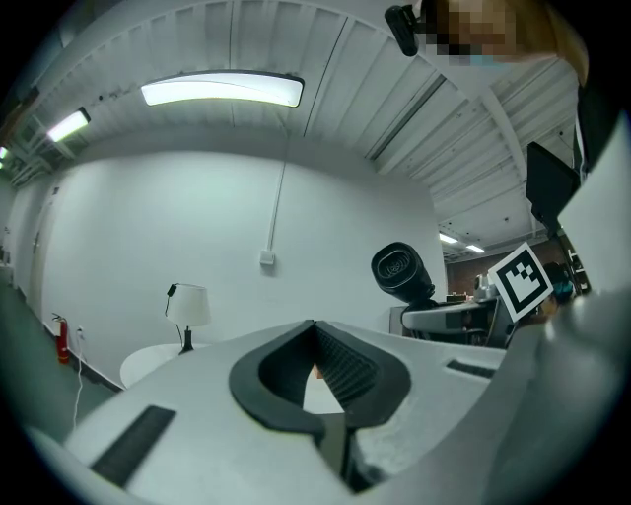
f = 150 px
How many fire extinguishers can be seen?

There is one fire extinguisher.

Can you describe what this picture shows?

A fisheye view past black gripper jaws shows a white-walled room with a lamp on a round table, a fire extinguisher, a square black-and-white marker and part of a person at the top right.

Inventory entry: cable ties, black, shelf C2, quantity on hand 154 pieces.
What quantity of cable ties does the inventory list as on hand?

154 pieces

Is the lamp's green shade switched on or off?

The lampshade is white, not green.

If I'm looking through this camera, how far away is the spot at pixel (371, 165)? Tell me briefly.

That's 147.4 centimeters.

